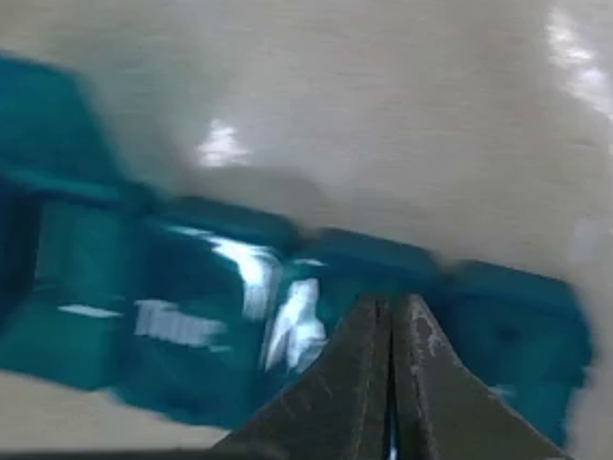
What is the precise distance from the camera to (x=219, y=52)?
16.8 centimetres

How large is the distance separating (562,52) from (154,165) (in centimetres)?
8.4

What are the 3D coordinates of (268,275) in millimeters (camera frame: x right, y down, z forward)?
(-7, 8, 160)

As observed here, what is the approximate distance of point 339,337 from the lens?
4.69 inches

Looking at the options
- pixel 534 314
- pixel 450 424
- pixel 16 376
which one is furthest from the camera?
pixel 16 376

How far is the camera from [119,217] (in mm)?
162

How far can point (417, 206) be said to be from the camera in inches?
6.66

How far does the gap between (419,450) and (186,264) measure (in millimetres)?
89

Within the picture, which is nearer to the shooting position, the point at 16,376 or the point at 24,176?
the point at 24,176

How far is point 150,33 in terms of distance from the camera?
17.0 cm

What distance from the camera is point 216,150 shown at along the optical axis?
17.4cm

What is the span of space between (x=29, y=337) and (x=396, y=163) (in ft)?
0.261

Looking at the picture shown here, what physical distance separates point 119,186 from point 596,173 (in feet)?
0.298

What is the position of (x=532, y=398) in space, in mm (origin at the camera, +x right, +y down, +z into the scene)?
(44, 33, 163)

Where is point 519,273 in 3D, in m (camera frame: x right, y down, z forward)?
(0.043, 0.009, 0.168)

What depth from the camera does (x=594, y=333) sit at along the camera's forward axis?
166 millimetres

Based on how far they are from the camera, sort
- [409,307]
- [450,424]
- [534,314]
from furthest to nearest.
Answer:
[534,314], [409,307], [450,424]

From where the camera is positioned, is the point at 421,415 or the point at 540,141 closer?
the point at 421,415

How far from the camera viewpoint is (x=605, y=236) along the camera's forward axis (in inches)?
6.45

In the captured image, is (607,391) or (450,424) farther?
(607,391)

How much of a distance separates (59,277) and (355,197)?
5.9 cm

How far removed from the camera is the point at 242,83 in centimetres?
16.9

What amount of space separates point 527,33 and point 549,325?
5.6cm
